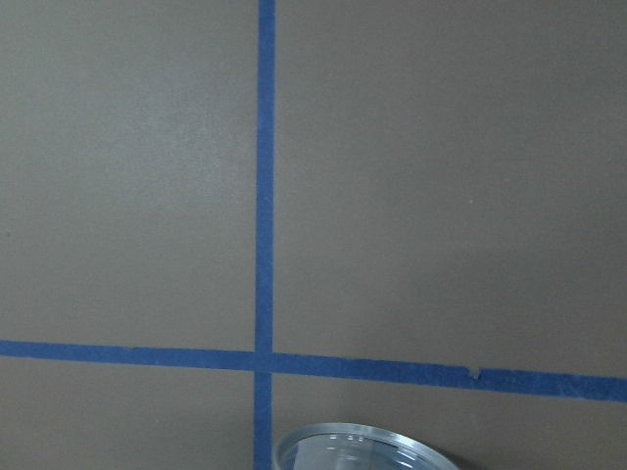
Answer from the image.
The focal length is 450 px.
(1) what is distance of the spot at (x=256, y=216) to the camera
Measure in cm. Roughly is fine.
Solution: about 24 centimeters
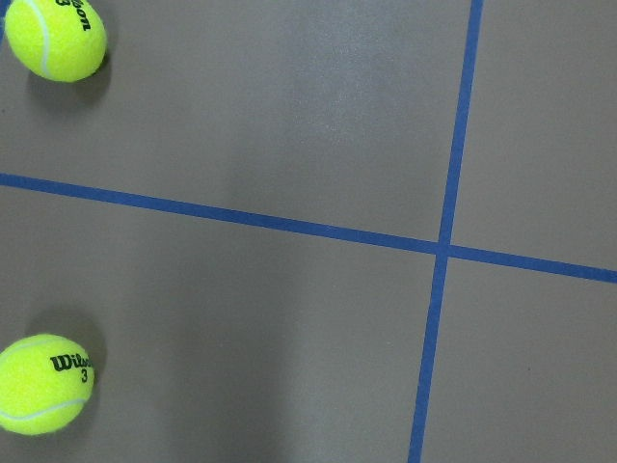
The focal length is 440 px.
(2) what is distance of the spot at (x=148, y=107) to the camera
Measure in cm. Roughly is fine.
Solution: about 38 centimeters
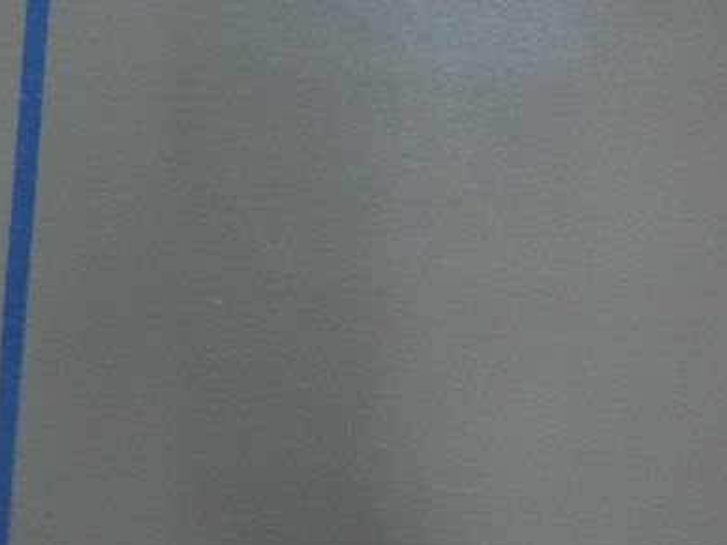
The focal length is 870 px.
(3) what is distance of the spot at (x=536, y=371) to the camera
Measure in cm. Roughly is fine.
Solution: about 36 centimeters
